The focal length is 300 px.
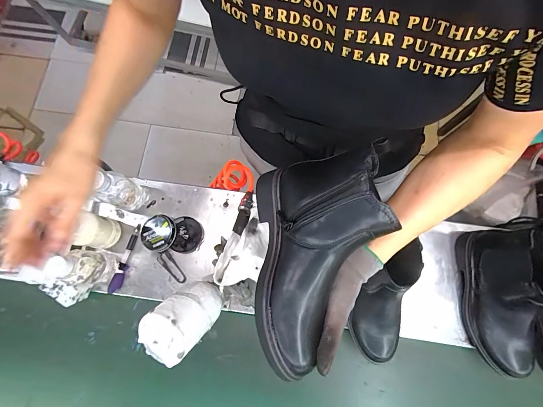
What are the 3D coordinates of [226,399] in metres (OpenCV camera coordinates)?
(-0.083, 0.365, 0.564)

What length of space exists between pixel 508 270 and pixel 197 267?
1.763 ft

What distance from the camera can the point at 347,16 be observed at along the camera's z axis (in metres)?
0.197

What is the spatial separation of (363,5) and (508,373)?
2.059 ft

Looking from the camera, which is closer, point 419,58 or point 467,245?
point 419,58

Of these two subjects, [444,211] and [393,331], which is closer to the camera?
[444,211]

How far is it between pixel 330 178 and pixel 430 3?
0.181 meters

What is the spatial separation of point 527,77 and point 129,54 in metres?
0.403

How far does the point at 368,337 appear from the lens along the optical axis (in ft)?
1.633

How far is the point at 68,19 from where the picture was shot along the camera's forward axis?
60.50 inches

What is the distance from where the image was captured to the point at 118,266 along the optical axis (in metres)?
0.570

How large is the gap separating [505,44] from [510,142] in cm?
15.2

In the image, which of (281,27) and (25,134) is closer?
(281,27)

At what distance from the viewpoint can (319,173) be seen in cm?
34.2

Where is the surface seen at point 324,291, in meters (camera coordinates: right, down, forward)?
(0.058, 0.094, 0.320)

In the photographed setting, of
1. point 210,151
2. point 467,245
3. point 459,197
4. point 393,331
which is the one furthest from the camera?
point 210,151

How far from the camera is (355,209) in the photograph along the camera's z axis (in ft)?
0.962

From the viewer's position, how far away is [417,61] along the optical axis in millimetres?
205

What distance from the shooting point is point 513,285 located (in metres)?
0.458

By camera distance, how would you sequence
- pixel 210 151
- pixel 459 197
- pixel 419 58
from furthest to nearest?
1. pixel 210 151
2. pixel 459 197
3. pixel 419 58

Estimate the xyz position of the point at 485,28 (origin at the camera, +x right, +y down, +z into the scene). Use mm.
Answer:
(130, -106, 172)

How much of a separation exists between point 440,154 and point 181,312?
0.406 meters

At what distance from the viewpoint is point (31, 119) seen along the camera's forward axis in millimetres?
1590
